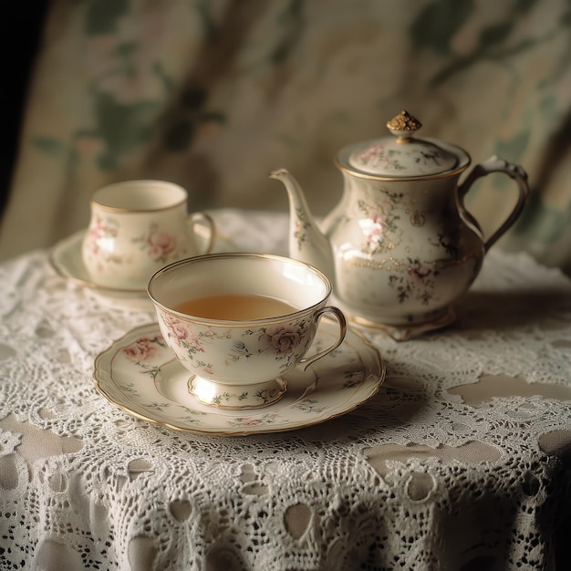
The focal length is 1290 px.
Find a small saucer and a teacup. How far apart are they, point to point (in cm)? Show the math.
Small saucer: at (178, 410), depth ≈ 68.0 cm
Teacup: at (242, 323), depth ≈ 65.9 cm
Gap in the image plane ≈ 5.8 cm
Depth gap = 68.0 − 65.9 = 2.1 cm
Distance = √(gap in the image plane² + depth gap²) = √(5.8² + 2.1²) = 6.2 cm
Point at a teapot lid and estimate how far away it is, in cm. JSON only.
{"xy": [404, 152], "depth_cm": 76.6}
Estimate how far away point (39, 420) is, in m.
0.69
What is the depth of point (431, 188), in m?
0.77
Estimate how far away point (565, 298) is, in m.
0.86
